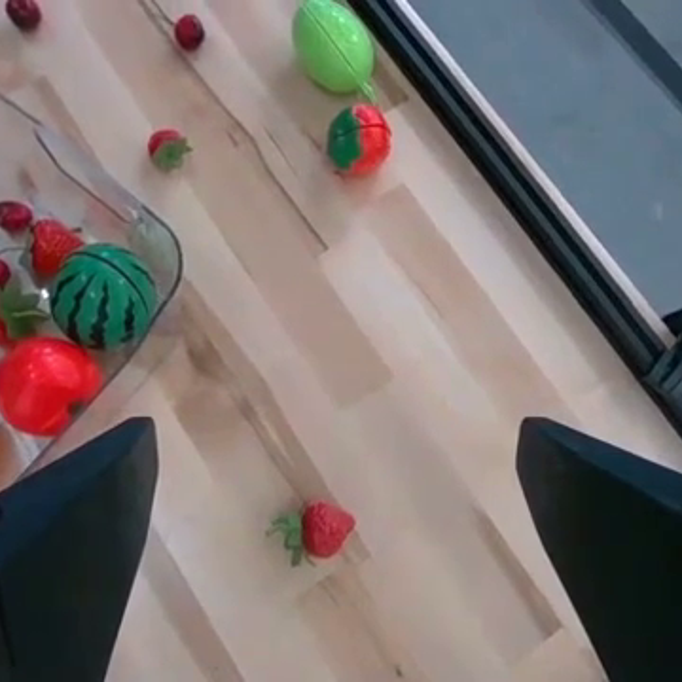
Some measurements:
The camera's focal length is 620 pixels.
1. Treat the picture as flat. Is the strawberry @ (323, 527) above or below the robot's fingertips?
below
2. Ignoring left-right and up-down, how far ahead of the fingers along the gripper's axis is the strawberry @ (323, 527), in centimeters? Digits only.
19.6
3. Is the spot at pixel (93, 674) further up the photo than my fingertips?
no
